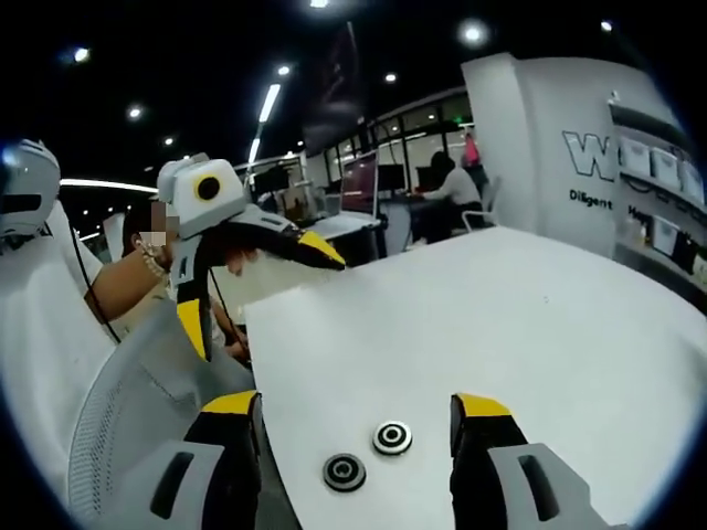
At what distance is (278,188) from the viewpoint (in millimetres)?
3451

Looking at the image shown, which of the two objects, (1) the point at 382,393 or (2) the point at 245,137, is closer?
(1) the point at 382,393

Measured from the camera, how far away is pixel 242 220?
19.9cm

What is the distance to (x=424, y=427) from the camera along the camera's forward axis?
0.23m

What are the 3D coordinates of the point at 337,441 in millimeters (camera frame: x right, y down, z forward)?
(-22, 185, 224)

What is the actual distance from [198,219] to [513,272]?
687 mm

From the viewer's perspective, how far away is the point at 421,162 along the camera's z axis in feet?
11.62

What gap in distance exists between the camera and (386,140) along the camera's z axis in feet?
12.75

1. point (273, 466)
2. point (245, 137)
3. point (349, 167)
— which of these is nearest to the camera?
point (273, 466)

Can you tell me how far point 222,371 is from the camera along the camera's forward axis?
0.29 meters

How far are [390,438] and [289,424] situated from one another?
0.13m

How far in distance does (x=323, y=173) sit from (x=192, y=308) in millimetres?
5773

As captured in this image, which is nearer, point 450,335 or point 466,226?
point 450,335

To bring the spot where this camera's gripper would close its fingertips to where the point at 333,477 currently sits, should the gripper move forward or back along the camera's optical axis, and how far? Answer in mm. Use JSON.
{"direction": "forward", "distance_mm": 43}

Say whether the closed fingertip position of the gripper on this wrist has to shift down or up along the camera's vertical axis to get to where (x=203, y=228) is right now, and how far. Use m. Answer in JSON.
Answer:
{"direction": "up", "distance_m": 0.111}

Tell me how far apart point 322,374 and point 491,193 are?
2.44 m

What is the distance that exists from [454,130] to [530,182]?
177.3 centimetres

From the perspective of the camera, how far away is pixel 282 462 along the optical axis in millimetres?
198

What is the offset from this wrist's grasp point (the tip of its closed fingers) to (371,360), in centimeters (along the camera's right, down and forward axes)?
(1.9, 6.1, 22.1)

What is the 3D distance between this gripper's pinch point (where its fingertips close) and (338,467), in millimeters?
136

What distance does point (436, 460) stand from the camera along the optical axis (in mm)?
182

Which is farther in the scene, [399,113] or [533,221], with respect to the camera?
[399,113]

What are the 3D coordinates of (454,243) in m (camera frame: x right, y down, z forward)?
(0.368, -0.142, 0.819)

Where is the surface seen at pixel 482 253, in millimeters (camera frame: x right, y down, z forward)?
(420, -93, 701)

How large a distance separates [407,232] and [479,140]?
4.449 ft

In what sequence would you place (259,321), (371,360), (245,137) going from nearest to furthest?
1. (371,360)
2. (259,321)
3. (245,137)

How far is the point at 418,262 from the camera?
68.9 centimetres
